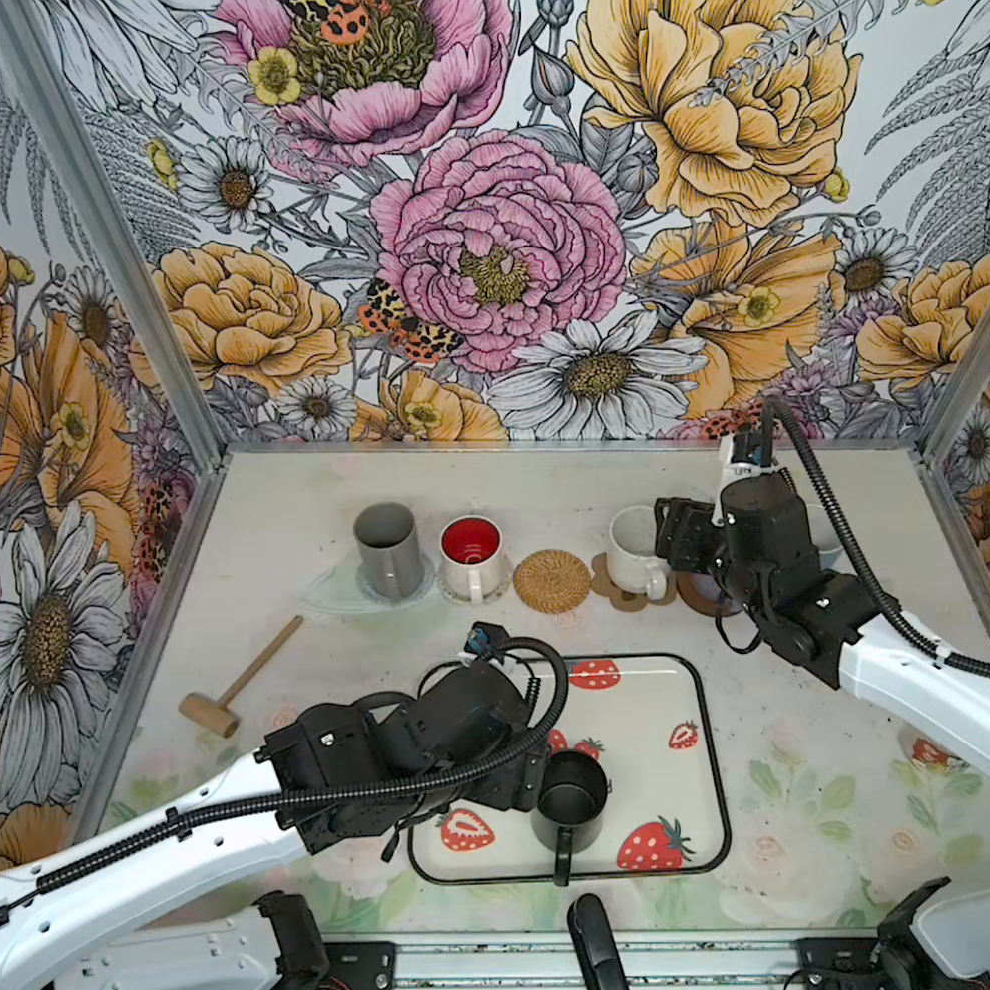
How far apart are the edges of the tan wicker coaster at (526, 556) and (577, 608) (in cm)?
10.8
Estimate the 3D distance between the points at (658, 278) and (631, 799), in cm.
68.5
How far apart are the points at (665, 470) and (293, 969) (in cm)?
84.5
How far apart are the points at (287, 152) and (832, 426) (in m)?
0.920
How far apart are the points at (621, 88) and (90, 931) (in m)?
0.924
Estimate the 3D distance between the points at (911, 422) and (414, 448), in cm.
83.8
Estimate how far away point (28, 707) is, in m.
0.836
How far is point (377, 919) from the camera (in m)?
0.795
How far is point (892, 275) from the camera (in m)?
1.057
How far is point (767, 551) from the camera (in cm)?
62.1
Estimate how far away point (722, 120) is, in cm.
90.1
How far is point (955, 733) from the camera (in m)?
0.512
